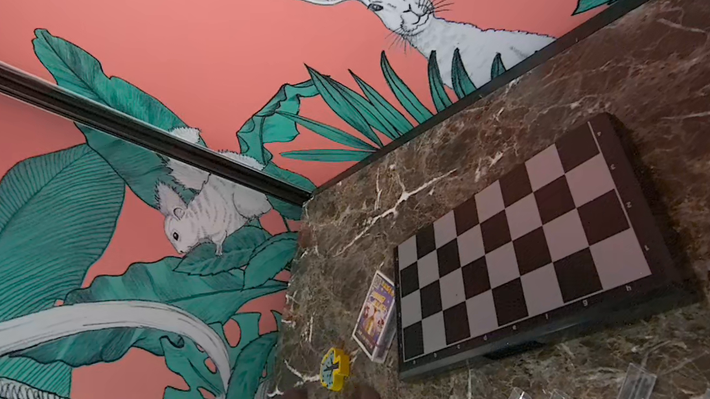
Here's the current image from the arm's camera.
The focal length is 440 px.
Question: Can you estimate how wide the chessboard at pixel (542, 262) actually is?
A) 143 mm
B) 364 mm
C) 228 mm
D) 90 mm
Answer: A)

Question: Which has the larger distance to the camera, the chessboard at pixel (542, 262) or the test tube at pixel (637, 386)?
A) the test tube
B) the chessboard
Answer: B)

